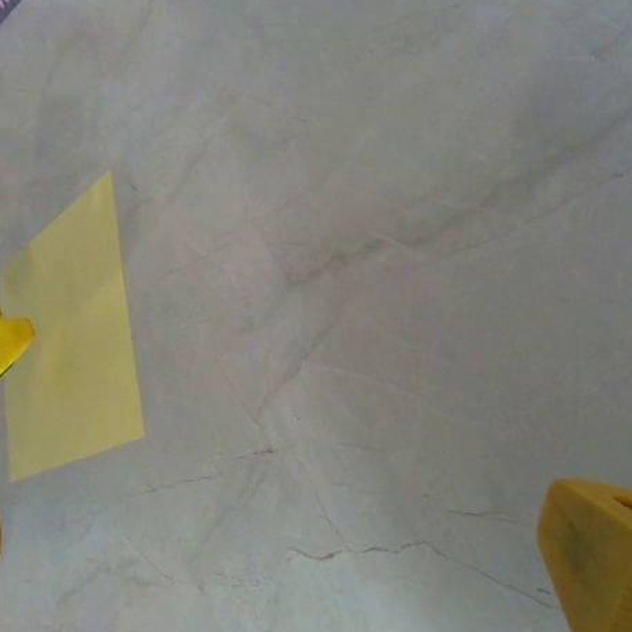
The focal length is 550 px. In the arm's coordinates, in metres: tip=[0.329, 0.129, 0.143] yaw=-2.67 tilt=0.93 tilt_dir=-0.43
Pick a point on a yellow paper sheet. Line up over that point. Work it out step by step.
Yellow paper sheet: pixel (71, 389)
Spot straight below the gripper: (508, 467)
Gap right in the picture ~ -0.298 m
Gap up in the picture ~ 0.044 m
Picture right, in the arm's axes = (cos(yaw), sin(yaw)) = (cos(-2.67), sin(-2.67)) = (-0.891, -0.454)
Picture up, in the arm's axes = (-sin(yaw), cos(yaw)) = (0.454, -0.891)
Move = gap right * picture right + gap up * picture up = -0.298 * (-0.891, -0.454) + 0.044 * (0.454, -0.891) = (0.285, 0.096) m
Target = tip + move = (0.329, 0.129) + (0.285, 0.096) = (0.614, 0.225) m
Length of the move = sqrt(0.285**2 + 0.096**2) = 0.301 m
Already lined up (within 0.02 m)? 0.301 >= 0.02, so no
